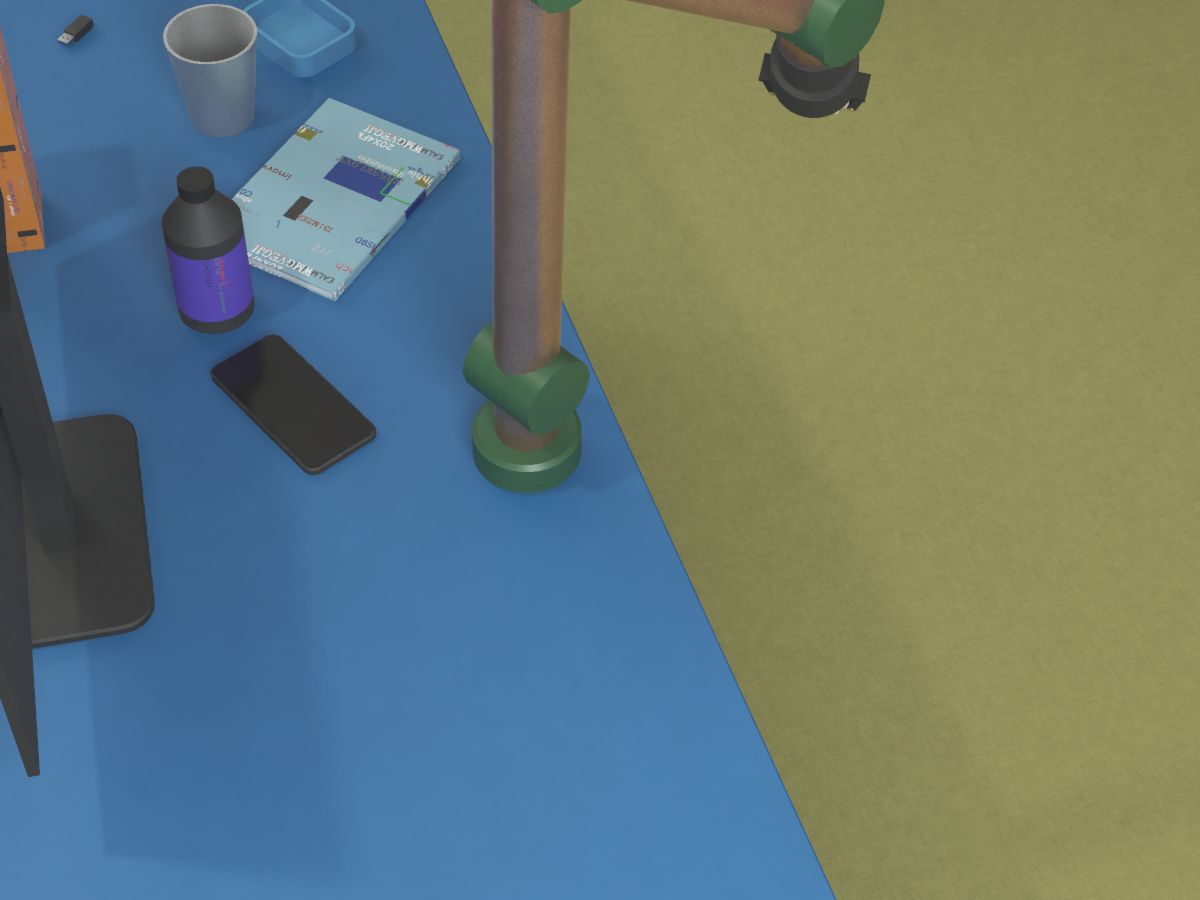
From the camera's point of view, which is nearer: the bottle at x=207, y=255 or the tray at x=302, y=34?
Going with the bottle.
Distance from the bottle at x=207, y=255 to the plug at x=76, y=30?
It comes to 0.44 m.
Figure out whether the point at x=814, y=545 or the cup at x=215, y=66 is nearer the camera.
The cup at x=215, y=66 is nearer.
